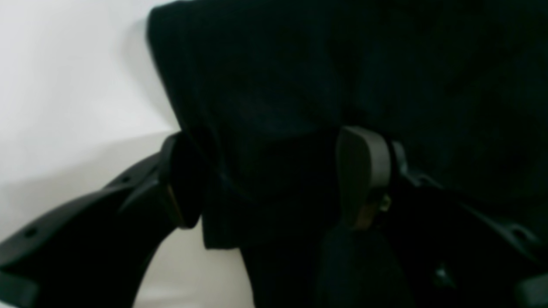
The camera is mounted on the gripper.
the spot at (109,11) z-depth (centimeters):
12
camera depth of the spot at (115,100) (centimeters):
12
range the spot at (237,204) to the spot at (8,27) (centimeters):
15
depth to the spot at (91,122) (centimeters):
12
